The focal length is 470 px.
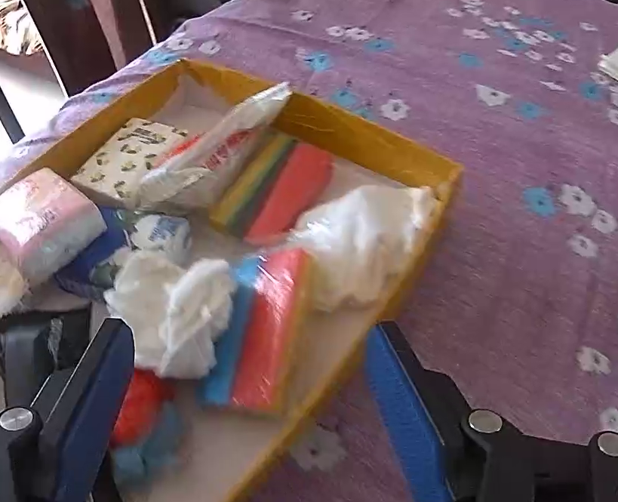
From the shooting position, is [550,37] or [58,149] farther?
[550,37]

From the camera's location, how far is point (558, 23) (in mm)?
447

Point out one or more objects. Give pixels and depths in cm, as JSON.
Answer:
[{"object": "purple-clothed counter", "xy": [481, 48], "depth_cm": 40.7}]

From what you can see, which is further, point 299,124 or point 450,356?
point 299,124

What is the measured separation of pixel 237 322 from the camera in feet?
0.686

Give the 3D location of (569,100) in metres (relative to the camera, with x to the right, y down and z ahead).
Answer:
(0.240, -0.127, 0.356)

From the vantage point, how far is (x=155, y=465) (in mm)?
181

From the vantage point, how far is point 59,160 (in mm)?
276

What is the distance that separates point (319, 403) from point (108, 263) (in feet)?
0.435

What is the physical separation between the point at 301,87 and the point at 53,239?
23.1cm

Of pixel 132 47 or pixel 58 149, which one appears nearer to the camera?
pixel 58 149

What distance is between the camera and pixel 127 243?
0.787 ft

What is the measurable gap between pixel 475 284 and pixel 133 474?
8.00 inches

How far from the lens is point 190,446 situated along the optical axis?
200 mm

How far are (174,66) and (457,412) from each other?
32.2cm

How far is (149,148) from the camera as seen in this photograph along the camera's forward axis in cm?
28.7

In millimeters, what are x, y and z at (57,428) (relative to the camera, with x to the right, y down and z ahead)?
(-45, 34, 72)

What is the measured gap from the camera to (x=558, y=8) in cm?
47.0
